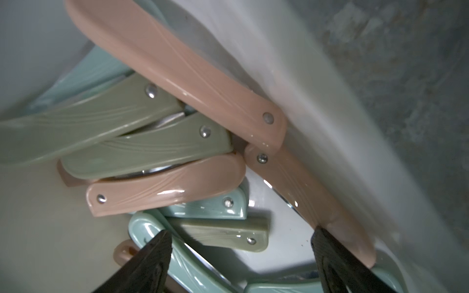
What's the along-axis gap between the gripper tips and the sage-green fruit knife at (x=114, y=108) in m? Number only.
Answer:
0.016
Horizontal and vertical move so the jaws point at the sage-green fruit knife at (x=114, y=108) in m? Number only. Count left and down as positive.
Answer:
0.061, -0.067
